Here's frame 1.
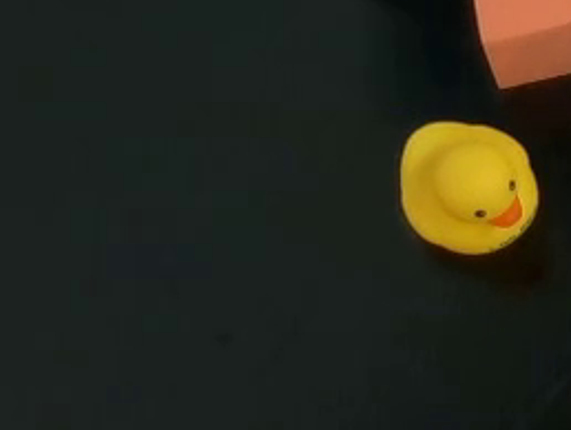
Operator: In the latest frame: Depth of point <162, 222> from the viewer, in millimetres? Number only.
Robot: 542
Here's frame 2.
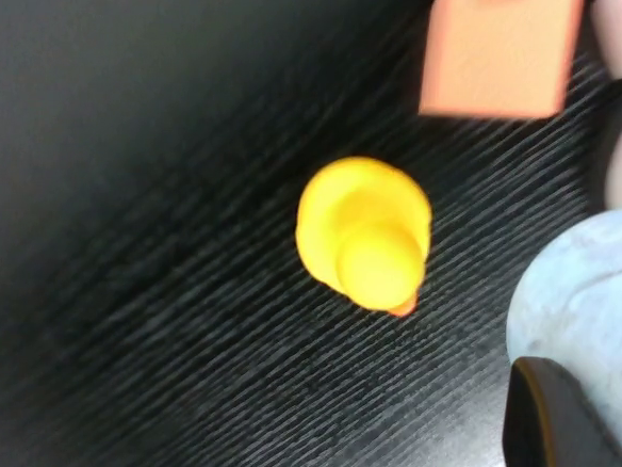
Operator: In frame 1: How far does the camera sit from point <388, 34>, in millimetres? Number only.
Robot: 552
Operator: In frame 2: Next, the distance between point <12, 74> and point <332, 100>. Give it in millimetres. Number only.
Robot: 118
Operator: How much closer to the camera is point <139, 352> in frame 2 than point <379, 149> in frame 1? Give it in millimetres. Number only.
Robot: 277
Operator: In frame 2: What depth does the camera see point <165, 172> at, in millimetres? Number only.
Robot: 245
